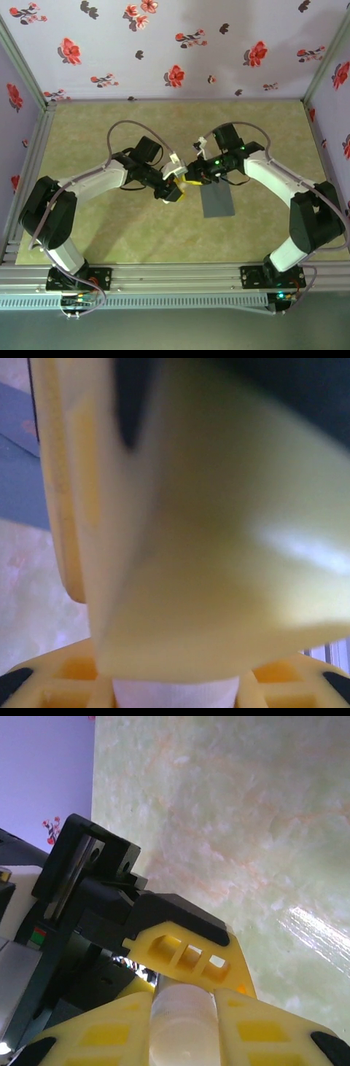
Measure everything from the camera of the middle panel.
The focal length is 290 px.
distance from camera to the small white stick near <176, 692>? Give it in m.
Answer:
0.049 m
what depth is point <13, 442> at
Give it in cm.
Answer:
21.0 cm
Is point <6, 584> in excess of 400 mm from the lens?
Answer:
No
